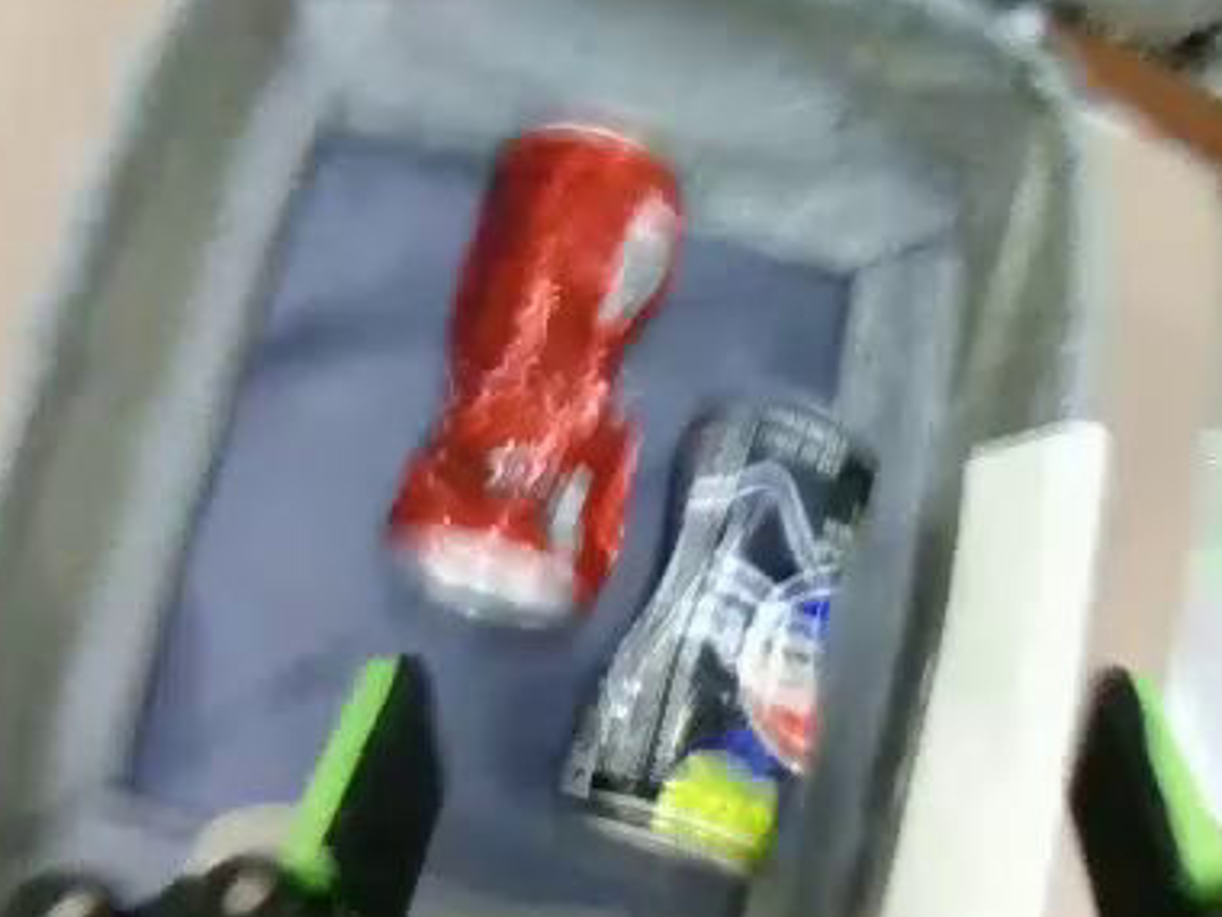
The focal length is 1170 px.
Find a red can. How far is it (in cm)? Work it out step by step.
Pixel: (541, 374)
Edge pixels: (480, 617), (620, 135)
Span in the image = √((620 - 480)² + (617 - 135)²) = 502 px
Physical span ≈ 12.6 cm
Distance = focal length × physical span / span in the image = 1170 × 12.6 / 502 = 29.4 cm
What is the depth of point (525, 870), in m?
0.283
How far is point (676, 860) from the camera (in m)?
0.292
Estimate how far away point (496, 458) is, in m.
0.262
